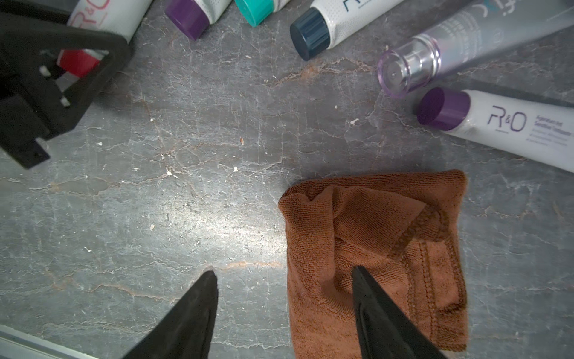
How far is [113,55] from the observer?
0.164 m

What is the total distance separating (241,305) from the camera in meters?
0.203

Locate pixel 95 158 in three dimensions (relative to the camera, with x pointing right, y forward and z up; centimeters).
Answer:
(-18.2, 19.4, 1.6)

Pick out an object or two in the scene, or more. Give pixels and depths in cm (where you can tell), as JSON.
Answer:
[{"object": "folded brown cloth", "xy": [372, 236], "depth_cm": 14.1}, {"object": "clear-capped tube", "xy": [434, 52]}]

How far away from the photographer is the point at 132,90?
185 millimetres

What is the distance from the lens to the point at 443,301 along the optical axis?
168 mm

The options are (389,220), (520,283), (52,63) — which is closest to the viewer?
(389,220)

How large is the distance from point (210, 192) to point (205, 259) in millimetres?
63

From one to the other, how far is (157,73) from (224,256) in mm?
171

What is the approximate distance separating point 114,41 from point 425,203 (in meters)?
0.275

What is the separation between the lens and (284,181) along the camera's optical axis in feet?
0.611

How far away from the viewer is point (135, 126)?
18.8cm

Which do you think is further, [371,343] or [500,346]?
[500,346]

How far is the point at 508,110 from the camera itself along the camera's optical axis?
14.2 cm

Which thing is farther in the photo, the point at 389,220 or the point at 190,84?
the point at 190,84

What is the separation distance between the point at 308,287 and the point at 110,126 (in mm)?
221

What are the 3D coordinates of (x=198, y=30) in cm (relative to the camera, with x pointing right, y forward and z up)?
(-6.8, 16.0, 10.8)

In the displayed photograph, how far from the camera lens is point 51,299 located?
0.216 metres
